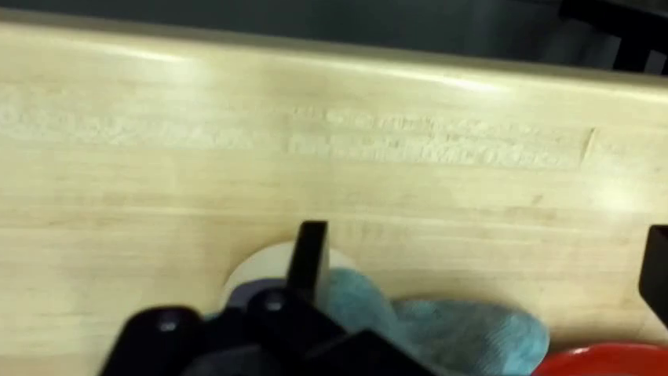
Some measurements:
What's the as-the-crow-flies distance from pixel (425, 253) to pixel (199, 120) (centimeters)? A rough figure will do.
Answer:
15 centimeters
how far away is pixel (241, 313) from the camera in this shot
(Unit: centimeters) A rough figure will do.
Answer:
12 centimeters
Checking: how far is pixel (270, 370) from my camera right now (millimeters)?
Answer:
113 millimeters
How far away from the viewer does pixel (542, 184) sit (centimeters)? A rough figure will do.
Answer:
33 centimeters
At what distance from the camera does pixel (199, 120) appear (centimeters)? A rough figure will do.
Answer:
29 centimeters
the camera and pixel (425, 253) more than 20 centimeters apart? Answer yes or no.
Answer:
yes
